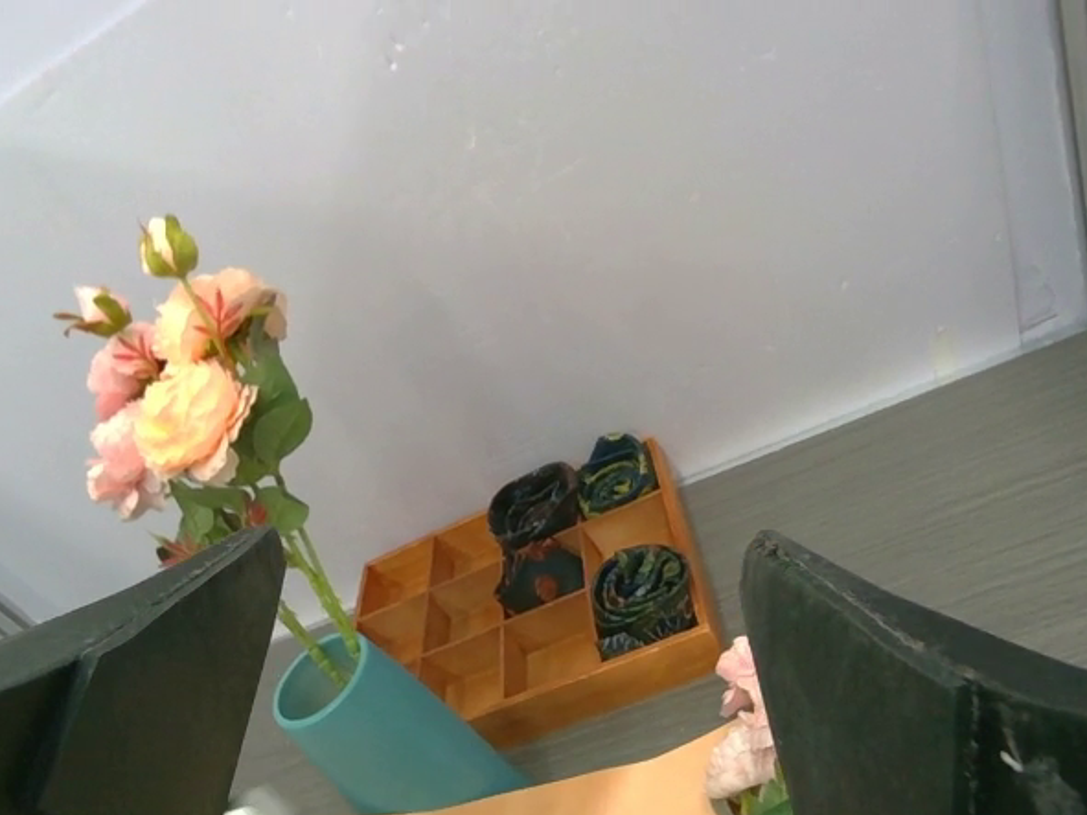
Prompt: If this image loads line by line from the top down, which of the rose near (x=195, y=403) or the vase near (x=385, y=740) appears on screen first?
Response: the rose

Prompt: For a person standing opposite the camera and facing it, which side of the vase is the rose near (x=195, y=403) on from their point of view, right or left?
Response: right

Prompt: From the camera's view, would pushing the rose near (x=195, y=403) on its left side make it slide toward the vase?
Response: yes

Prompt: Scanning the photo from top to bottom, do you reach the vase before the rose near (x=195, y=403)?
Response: no

